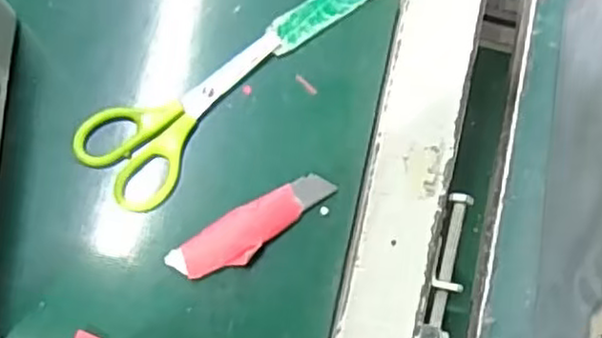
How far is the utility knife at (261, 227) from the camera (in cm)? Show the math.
Edge pixels: (183, 275), (325, 179)
Actual size across the view ~ 9.9 cm
Apparent size = sqrt((325 - 183)**2 + (275 - 179)**2) = 171 px
Focal length ~ 700 px
Depth = focal length * actual size / apparent size = 700 * 9.9 / 171 = 40.5 cm
